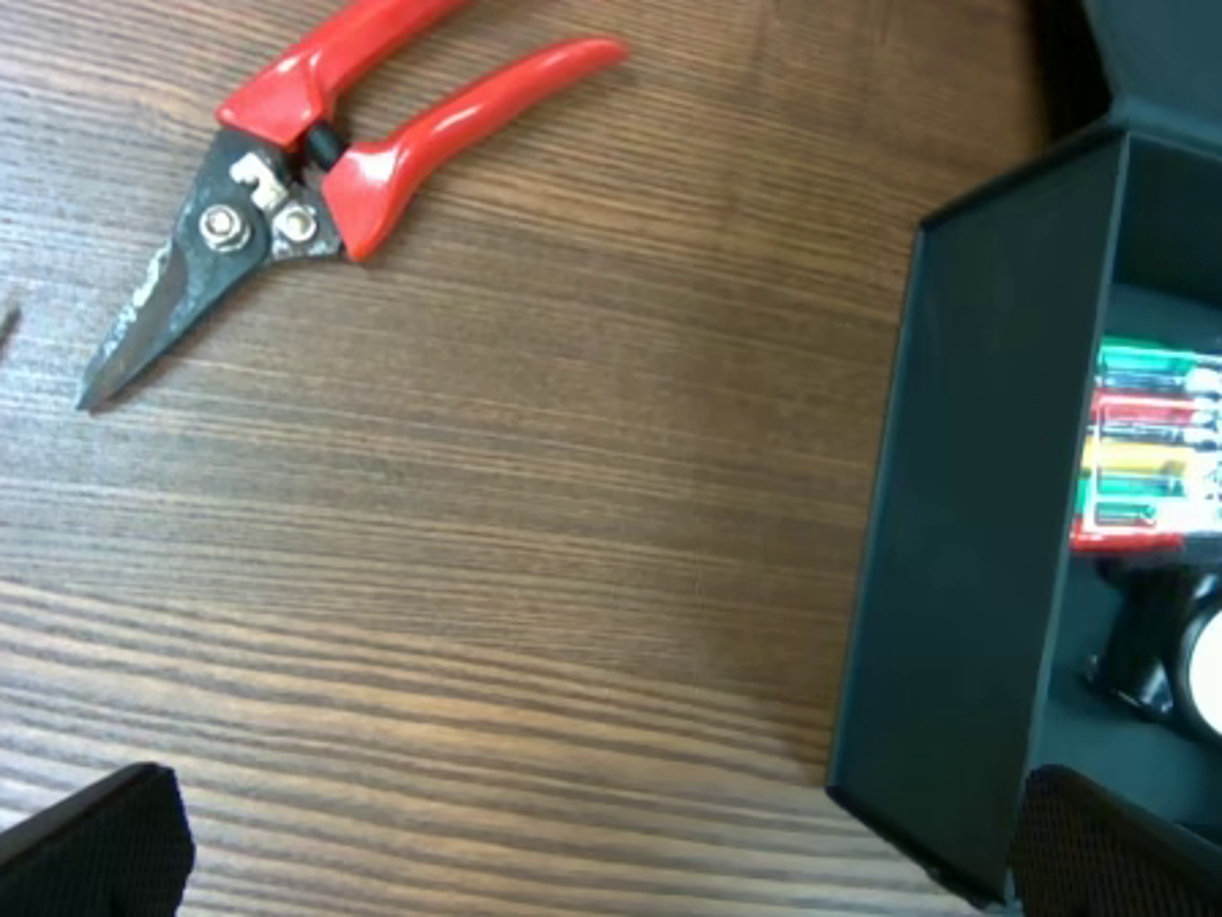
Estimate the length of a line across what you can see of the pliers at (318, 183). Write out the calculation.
Real size ≈ 5.1 cm
Edges: (243, 85), (371, 251)
Apparent size = √((371 - 243)² + (251 - 85)²) = 210 px
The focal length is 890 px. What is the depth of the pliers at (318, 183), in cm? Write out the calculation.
Depth = focal length · real size / apparent size = 890 · 5.1 / 210 = 21.6 cm
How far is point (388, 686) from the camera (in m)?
0.24
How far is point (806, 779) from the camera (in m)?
0.27
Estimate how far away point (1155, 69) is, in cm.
20.4
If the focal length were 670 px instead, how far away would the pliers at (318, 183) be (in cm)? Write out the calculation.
Depth = focal length · real size / apparent size = 670 · 5.1 / 210 = 16.3 cm
